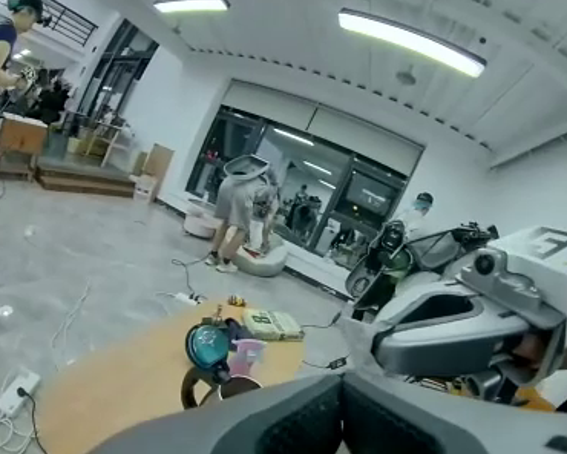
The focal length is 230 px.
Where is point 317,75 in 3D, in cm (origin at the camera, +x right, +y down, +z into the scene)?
(43.8, -241.9, 345.1)

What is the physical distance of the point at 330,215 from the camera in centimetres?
363.6

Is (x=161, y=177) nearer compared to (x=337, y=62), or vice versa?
(x=337, y=62)

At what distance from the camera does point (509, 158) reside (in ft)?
6.556

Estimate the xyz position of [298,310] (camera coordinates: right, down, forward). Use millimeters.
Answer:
(129, 859, 2295)

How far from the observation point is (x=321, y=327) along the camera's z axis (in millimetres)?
2082

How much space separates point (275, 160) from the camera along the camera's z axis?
405.0cm

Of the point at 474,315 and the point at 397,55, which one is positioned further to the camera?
the point at 397,55

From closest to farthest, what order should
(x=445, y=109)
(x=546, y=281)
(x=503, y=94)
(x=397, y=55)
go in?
(x=546, y=281) < (x=503, y=94) < (x=397, y=55) < (x=445, y=109)

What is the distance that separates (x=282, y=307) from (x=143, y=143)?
4109 mm

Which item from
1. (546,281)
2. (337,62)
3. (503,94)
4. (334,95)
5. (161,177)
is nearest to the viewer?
(546,281)

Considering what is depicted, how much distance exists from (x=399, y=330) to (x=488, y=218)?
10.721 feet

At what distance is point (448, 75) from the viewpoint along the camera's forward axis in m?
1.893

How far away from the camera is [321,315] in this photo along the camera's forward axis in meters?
2.374

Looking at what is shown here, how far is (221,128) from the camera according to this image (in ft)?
14.143

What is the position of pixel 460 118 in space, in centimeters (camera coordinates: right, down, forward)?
(220.1, -154.6, 240.4)

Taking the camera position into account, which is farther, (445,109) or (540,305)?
(445,109)

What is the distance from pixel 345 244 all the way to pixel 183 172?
3046 millimetres

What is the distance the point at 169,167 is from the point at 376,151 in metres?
3.494

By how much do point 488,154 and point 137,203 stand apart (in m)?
5.449

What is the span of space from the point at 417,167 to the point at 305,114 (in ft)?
6.458

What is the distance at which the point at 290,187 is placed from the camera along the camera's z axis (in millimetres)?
3946

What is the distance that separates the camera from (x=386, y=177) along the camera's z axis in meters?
3.313
